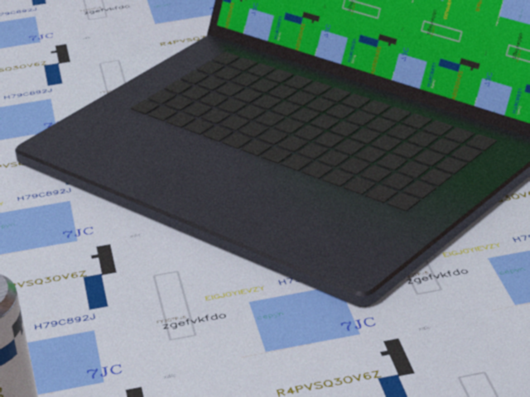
What's the z-distance of the laptop near x=316, y=134 from the camera?
1.158 m
please estimate depth for point x=221, y=44
1.297 m
What's the as-the-crow-flies distance from point x=291, y=275 to the laptop near x=316, y=134?
0.167 m
Work out how far point x=54, y=87 is from the camera's viewpoint.
1.281 m
How far is point x=185, y=70 away from point x=248, y=227?
0.240 m
What distance is point x=113, y=160 from the camera at?
1.151 m
Compute the depth of point x=299, y=93 in camera coordinates.
1.214 m
If I drew a straight line from point x=299, y=93 to point x=113, y=160, how long would it be?
0.161 m
